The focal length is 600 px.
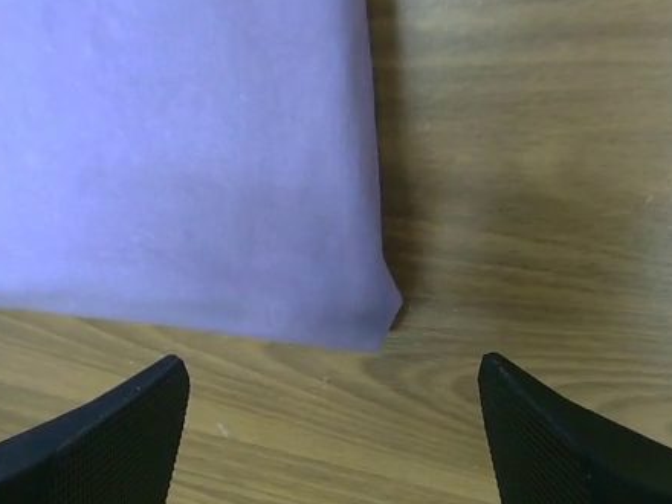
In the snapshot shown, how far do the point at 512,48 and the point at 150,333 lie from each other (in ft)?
0.52

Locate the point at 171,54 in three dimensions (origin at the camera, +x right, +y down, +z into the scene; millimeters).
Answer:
(-43, -52, 162)

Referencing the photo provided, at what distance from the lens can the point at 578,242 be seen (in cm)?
15.2

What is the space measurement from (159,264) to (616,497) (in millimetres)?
149

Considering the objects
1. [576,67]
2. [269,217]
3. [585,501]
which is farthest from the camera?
[269,217]

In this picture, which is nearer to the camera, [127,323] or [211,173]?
[211,173]

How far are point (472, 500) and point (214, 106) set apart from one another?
14.7 centimetres

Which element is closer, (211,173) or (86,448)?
(86,448)

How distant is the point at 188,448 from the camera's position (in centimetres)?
23.7

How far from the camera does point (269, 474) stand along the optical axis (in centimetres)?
22.5

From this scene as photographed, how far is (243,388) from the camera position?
215 millimetres

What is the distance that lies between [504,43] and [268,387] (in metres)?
0.13

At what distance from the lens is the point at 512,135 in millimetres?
150

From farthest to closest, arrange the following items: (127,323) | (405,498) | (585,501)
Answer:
1. (127,323)
2. (405,498)
3. (585,501)

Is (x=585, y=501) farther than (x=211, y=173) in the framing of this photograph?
No

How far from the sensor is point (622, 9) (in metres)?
0.13

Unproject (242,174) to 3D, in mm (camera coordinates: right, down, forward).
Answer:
(-25, -21, 165)

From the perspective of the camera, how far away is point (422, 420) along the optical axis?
0.622 feet

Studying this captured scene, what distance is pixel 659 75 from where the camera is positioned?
13.4cm

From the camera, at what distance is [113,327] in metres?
0.23

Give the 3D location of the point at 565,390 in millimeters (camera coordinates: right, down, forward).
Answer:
(66, 40, 167)

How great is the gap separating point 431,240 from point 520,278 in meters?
0.03

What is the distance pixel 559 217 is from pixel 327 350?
0.275ft
